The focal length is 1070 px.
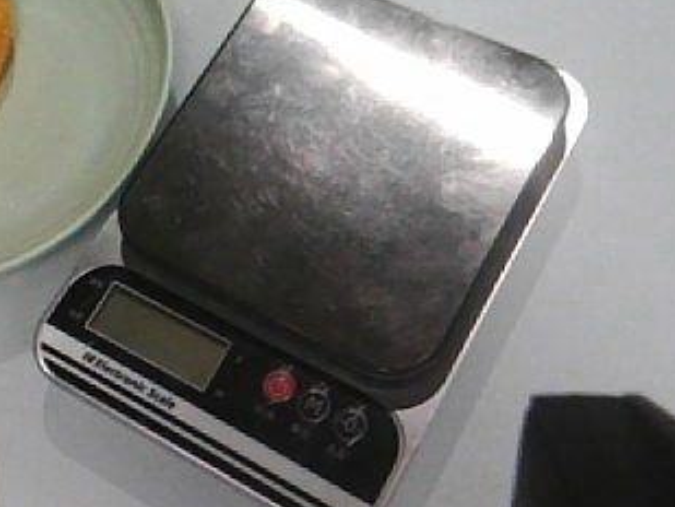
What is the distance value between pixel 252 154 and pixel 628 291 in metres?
0.15

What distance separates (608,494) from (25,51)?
1.413 feet

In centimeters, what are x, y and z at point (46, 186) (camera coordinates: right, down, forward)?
(-12.4, -2.8, 44.9)

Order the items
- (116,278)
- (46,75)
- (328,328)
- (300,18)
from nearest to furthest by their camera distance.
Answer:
1. (328,328)
2. (116,278)
3. (300,18)
4. (46,75)

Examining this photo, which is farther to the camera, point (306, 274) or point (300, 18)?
point (300, 18)

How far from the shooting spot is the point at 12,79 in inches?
18.62

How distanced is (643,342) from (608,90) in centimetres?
11.1

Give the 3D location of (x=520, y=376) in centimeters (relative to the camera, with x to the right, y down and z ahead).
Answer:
(6.8, 4.6, 41.4)

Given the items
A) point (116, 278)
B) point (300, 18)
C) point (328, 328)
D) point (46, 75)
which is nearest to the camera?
point (328, 328)

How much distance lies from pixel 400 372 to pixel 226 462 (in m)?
0.07

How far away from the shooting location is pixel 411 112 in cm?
41.8

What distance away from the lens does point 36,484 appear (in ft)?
1.34

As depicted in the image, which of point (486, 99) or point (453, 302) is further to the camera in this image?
point (486, 99)

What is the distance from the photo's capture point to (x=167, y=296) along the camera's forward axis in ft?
1.34

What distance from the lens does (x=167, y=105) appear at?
47.1 cm

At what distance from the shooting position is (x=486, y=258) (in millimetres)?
392

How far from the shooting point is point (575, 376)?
1.357 ft

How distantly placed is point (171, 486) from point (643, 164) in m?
0.23

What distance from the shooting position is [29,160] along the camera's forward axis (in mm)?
455

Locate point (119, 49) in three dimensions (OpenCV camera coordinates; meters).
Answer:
(-0.098, -0.092, 0.474)

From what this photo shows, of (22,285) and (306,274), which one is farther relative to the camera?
(22,285)

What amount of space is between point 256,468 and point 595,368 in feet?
0.43

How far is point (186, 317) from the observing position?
0.40m
